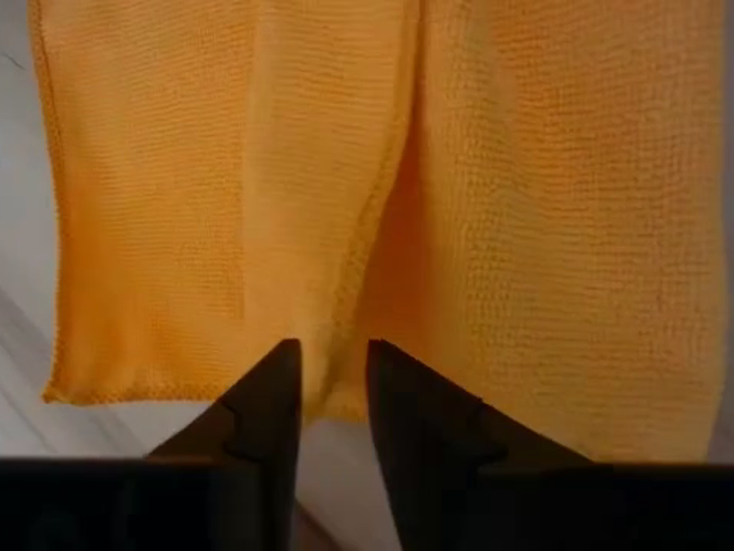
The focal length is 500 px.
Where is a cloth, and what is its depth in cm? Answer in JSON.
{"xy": [412, 173], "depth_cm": 11.7}
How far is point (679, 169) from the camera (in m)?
0.103
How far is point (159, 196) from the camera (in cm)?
16.5
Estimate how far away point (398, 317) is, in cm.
13.1
